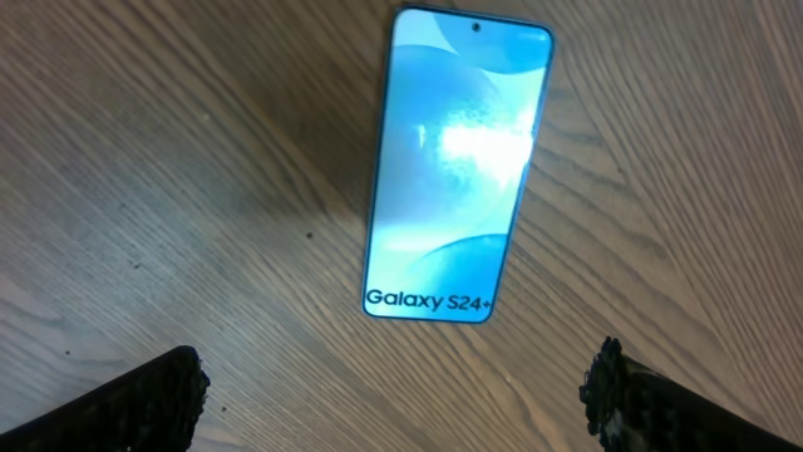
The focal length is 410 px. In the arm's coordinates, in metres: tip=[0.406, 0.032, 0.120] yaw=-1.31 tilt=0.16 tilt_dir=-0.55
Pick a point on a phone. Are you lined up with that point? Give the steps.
Phone: at (469, 60)
Spot straight below the gripper: (374, 213)
Gap right in the picture ≈ 0.043 m
Gap up in the picture ≈ 0.072 m
Picture right, in the arm's axes = (cos(yaw), sin(yaw)) = (cos(-1.31), sin(-1.31)) = (0.258, -0.966)
Picture up, in the arm's axes = (-sin(yaw), cos(yaw)) = (0.966, 0.258)
Move = gap right × picture right + gap up × picture up = 0.043 × (0.258, -0.966) + 0.072 × (0.966, 0.258) = (0.081, -0.023) m
Target = tip + move = (0.406, 0.032) + (0.081, -0.023) = (0.487, 0.009) m
Distance to move = √(0.081² + (-0.023)²) = 0.084 m
Lined up (within 0.02 m)? 0.084 ≥ 0.02, so no
